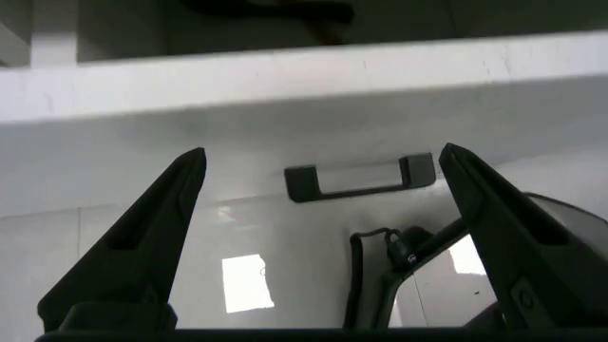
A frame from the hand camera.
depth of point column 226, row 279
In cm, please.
59.2 cm.
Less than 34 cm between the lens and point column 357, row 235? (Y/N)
N.
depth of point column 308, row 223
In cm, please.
63.1 cm.
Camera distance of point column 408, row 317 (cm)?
39.4 cm.
